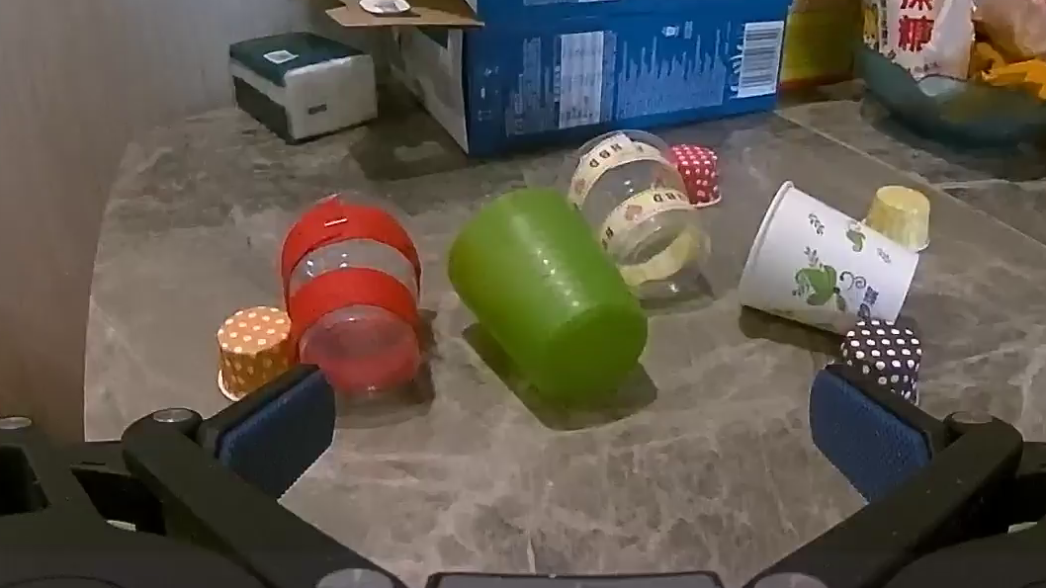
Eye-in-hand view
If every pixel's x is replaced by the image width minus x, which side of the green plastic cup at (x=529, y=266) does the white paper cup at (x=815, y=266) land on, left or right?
Left.
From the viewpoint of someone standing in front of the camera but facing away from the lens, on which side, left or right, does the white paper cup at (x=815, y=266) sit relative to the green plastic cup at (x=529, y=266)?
Right.
